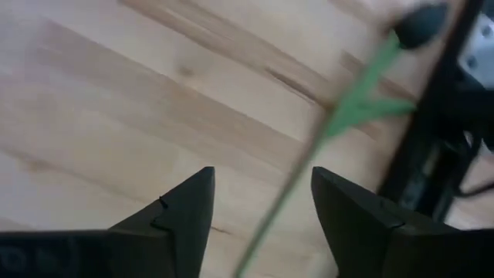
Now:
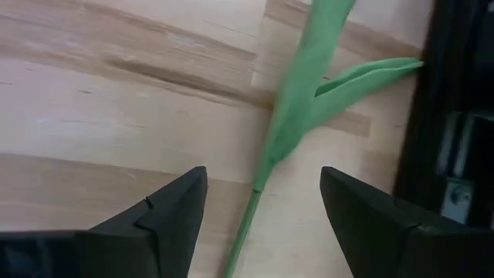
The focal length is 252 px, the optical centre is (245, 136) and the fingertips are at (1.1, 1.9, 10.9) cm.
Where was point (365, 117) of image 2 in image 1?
[378, 129]
